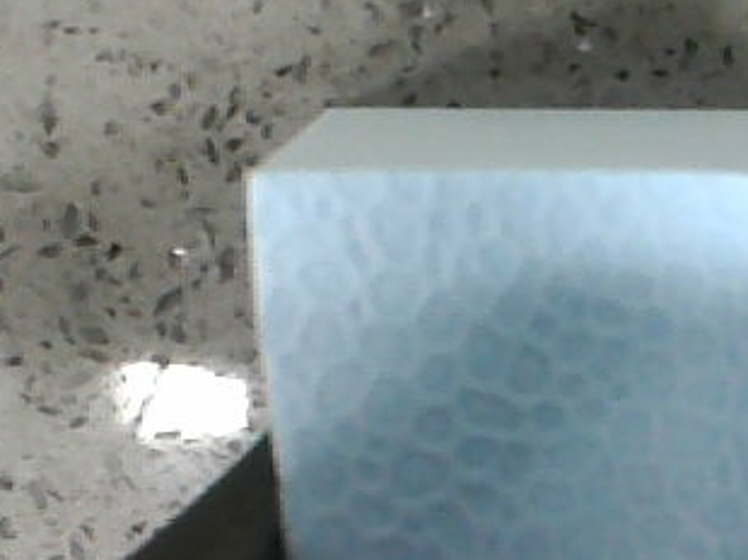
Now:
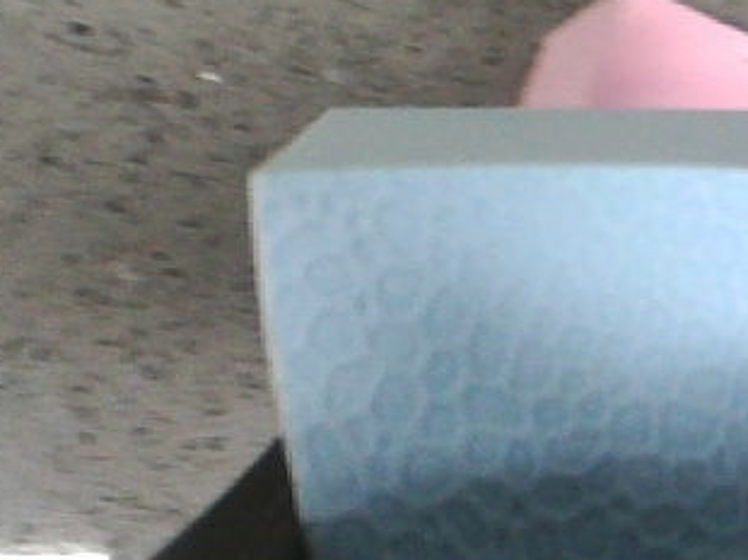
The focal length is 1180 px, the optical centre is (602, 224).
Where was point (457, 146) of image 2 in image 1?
moved
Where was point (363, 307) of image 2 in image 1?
moved
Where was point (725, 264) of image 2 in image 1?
moved
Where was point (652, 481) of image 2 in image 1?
moved
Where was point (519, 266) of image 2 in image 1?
moved
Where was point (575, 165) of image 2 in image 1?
moved
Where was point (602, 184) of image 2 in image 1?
moved
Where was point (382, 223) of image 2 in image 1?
moved
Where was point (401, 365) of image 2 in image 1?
moved
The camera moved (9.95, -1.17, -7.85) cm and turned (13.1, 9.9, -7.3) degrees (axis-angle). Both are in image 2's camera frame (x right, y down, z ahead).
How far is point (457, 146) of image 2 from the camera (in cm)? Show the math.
Same point in image 1: it moved, so can't triangulate
Depth by eye: about 10.1 cm
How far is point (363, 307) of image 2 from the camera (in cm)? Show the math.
Same point in image 1: it moved, so can't triangulate
Depth by eye: about 9.1 cm
